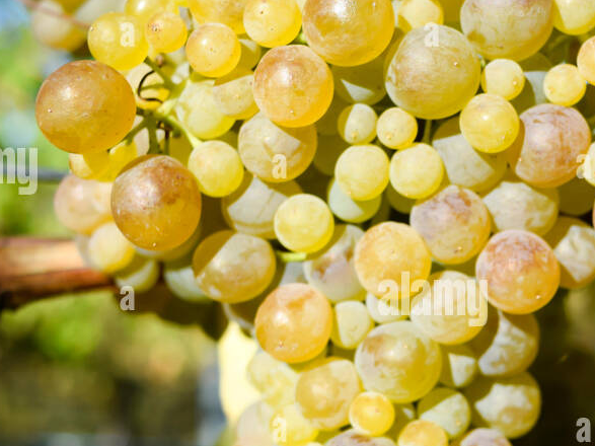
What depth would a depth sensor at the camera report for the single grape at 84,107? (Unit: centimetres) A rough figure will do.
21 cm.
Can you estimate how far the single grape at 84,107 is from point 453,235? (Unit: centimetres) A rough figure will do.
6 cm.
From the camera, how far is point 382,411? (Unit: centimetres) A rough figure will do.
23 cm.
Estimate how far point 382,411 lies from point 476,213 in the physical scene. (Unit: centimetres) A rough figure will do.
4 cm.
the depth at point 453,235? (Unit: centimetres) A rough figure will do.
22 cm.
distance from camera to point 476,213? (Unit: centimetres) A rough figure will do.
23 cm.
